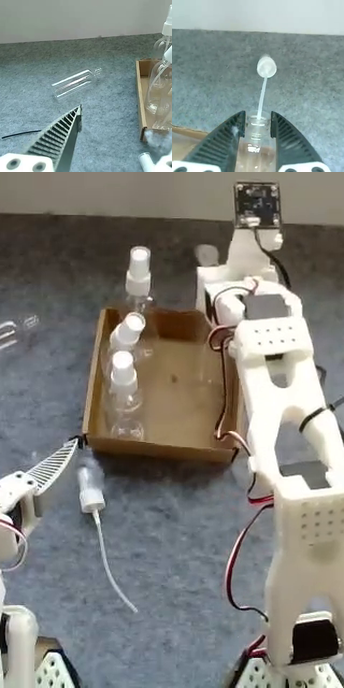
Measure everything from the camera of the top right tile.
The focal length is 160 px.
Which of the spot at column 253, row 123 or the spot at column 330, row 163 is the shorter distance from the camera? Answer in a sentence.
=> The spot at column 253, row 123 is closest.
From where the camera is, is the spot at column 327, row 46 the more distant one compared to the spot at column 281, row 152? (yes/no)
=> yes
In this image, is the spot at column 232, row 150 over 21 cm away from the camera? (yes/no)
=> no
